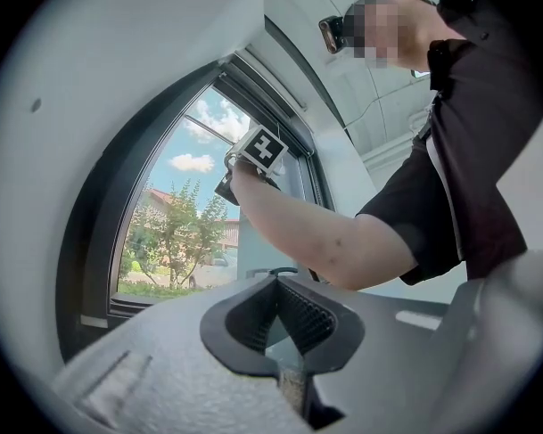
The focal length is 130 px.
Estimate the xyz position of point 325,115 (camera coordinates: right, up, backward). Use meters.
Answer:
(0.433, 0.811, -0.866)

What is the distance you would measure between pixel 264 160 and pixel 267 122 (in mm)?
516

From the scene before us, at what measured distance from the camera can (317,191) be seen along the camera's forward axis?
683 millimetres

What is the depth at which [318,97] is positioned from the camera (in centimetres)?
97.4

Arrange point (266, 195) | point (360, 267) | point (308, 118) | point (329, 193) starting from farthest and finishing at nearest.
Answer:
point (308, 118) > point (329, 193) > point (266, 195) > point (360, 267)

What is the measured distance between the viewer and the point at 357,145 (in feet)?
5.482

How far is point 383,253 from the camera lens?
13.0cm

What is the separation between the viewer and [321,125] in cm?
87.4

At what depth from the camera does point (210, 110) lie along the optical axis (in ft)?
1.388

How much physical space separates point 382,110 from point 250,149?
7.413ft

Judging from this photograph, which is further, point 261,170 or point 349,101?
point 349,101

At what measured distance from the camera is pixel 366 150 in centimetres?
183.3

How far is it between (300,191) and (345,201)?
0.259m

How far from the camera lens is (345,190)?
0.648m

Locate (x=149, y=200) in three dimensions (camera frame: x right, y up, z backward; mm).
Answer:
(-277, 33, -244)

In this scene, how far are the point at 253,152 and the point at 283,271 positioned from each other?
30.2 cm

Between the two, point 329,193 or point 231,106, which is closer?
point 231,106

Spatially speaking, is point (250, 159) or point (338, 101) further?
point (338, 101)

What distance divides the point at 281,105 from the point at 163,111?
1246 millimetres

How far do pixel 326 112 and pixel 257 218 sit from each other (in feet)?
3.840

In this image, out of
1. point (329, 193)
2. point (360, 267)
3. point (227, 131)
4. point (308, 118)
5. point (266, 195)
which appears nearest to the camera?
point (360, 267)

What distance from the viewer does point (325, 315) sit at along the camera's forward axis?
60mm

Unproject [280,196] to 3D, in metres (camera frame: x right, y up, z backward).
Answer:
(0.014, 0.032, -0.206)
